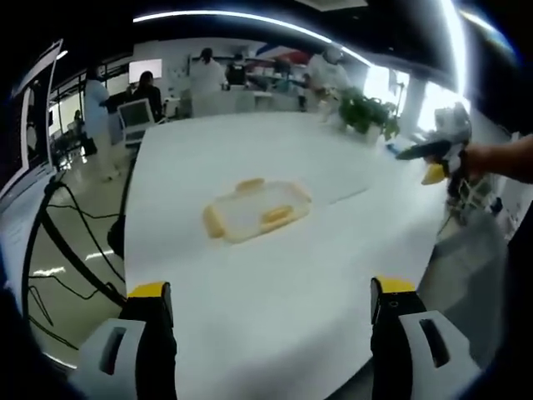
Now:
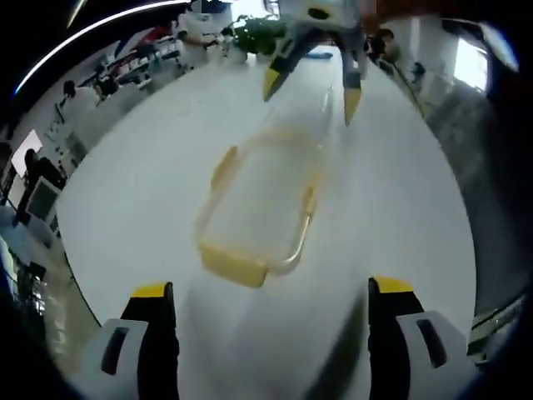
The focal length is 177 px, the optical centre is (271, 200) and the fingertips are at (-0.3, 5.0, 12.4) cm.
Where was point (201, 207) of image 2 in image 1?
[225, 194]
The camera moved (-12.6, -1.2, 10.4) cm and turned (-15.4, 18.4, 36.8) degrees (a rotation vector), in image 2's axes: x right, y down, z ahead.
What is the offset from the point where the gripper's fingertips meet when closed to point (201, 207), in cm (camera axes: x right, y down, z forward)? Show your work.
Match in image 1: (225, 194)
Lens distortion: small
Corrected for the turn = (225, 194) rotated by (15.4, -18.4, -36.8) degrees = (149, 198)
Disparity in x = 149 - 201 = -52 px
Pixels from centre = 149 - 271 = -122 px
Depth = (focal length * move right - pixels from centre * move ahead) / disparity = (177 * (-12.6) - (-122) * 10.4) / (-52) = (-2230.2 - (-1268.8)) / (-52) = -961.4 / (-52) = 18.5 cm
Right of the camera ≈ -7.7 cm
Down from the camera ≈ 0.7 cm
From the fingertips = (right, down, depth) - fingertips = (-7.7, 0.7, 18.5) - (-0.3, 5.0, 12.4) = (-7.4, -4.3, 6.1) cm
Would closing now pinch that exact spot? no
